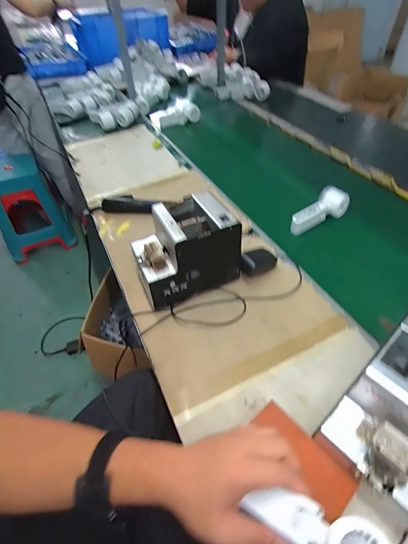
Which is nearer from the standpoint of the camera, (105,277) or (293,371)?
(293,371)

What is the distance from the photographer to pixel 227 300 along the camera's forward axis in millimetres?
586

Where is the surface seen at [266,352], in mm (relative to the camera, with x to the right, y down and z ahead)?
(106, 135, 508)

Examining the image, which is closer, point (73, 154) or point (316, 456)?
point (316, 456)

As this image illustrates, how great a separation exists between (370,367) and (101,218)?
717 millimetres

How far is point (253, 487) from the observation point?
0.296 metres

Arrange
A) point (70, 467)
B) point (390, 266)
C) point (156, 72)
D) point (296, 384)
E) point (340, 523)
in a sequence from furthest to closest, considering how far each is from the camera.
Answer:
1. point (156, 72)
2. point (390, 266)
3. point (296, 384)
4. point (70, 467)
5. point (340, 523)

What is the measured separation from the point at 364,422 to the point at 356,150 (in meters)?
1.231

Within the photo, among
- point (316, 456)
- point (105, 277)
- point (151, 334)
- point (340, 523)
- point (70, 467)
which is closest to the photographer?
point (340, 523)

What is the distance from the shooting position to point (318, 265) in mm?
721

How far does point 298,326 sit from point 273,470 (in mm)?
273

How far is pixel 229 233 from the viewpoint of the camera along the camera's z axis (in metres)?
0.529

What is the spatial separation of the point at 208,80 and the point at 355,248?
1.559 meters

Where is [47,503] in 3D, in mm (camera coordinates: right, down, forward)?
(-163, 241, 315)

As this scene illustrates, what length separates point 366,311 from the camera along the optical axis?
2.252 ft

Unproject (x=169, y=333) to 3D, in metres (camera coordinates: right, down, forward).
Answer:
(-0.061, 0.109, 0.534)

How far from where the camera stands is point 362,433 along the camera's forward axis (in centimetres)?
34.1

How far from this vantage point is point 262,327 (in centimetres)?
54.5

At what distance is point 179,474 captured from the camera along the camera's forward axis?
0.309 m

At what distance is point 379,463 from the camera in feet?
1.036

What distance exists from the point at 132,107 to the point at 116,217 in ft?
2.676

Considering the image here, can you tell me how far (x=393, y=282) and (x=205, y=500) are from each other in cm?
60.5

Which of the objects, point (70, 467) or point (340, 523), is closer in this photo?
point (340, 523)
